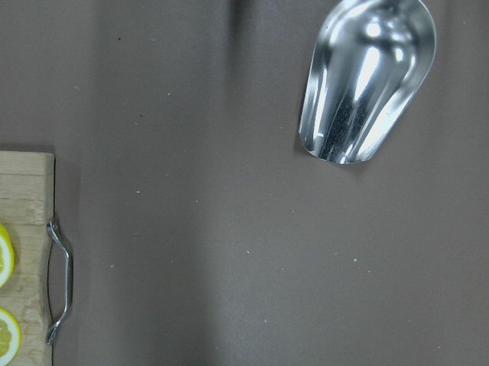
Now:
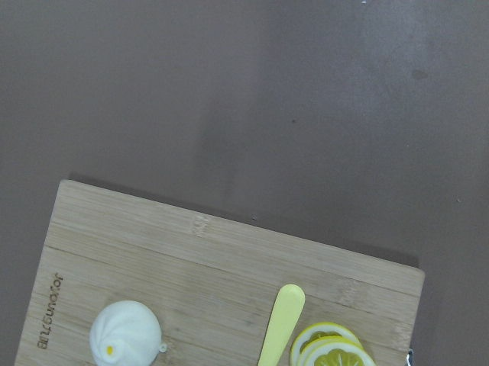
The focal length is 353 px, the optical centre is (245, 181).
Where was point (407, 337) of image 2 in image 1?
[41, 211]
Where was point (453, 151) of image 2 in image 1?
[64, 43]
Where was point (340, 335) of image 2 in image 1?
out of view
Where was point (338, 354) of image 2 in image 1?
out of view
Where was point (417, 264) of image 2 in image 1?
[53, 150]
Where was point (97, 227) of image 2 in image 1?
out of view
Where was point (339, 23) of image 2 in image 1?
out of view
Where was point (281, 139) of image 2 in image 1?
out of view
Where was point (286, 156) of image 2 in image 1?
out of view
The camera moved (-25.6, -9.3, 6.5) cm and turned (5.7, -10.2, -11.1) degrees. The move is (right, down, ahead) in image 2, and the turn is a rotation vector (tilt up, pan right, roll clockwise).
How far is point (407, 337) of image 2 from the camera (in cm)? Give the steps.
Same point in image 1: (41, 211)
Lens distortion: small
With the camera's turn undone = (41, 211) rotated by (-5.7, 10.2, 11.1) degrees = (111, 211)
Shift in x = 111 - 407 = -296 px
Pixels from centre = 111 - 245 = -134 px
Depth = (focal length * move right - pixels from centre * move ahead) / shift = (353 * (-25.6) - (-134) * 6.5) / (-296) = (-9036.8 - (-871)) / (-296) = -8165.8 / (-296) = 27.6 cm
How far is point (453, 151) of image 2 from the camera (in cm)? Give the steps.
Same point in image 1: (64, 43)
Lens distortion: small
With the camera's turn undone = (64, 43) rotated by (-5.7, 10.2, 11.1) degrees = (165, 66)
Shift in x = 165 - 453 = -288 px
Pixels from centre = 165 - 245 = -80 px
Depth = (focal length * move right - pixels from centre * move ahead) / shift = (353 * (-25.6) - (-80) * 6.5) / (-288) = (-9036.8 - (-520)) / (-288) = -8516.8 / (-288) = 29.6 cm
